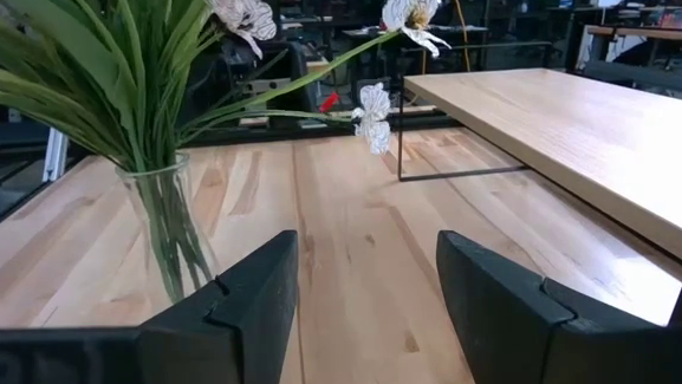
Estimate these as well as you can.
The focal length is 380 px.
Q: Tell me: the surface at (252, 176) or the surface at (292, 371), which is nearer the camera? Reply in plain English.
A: From the camera's viewpoint, the closer of the surface at (252, 176) and the surface at (292, 371) is the surface at (292, 371).
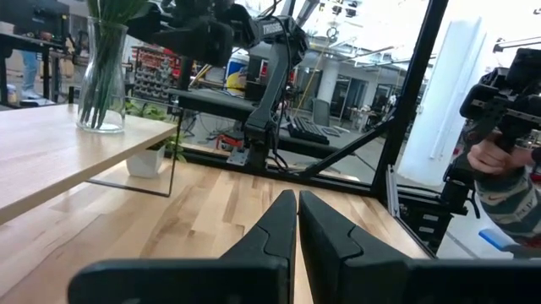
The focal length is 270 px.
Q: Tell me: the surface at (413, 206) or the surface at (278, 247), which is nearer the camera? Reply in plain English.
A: From the camera's viewpoint, the closer of the surface at (413, 206) and the surface at (278, 247) is the surface at (278, 247).
